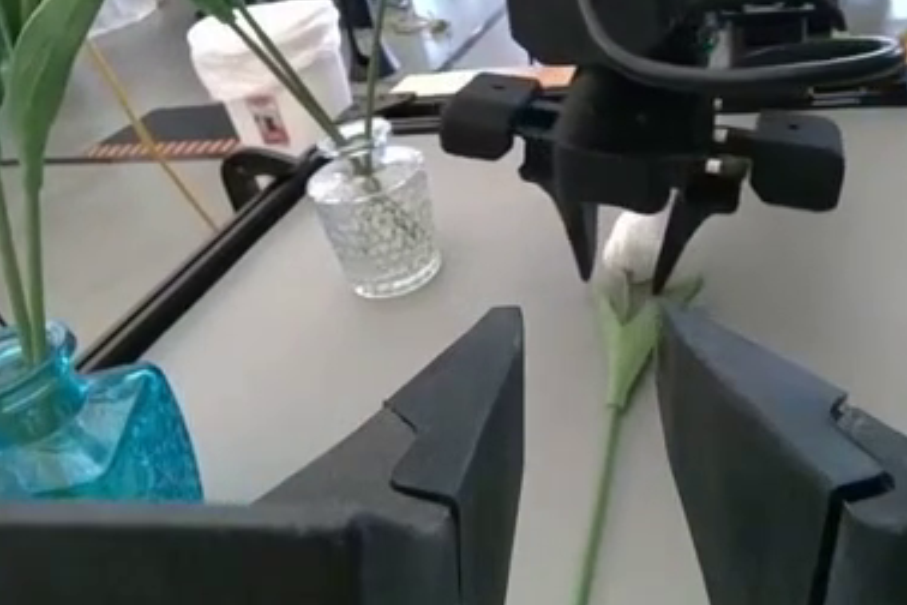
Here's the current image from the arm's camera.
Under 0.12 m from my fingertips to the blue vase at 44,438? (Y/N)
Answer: N
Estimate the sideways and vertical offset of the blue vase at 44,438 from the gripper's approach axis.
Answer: 0.172 m to the left / 0.105 m down
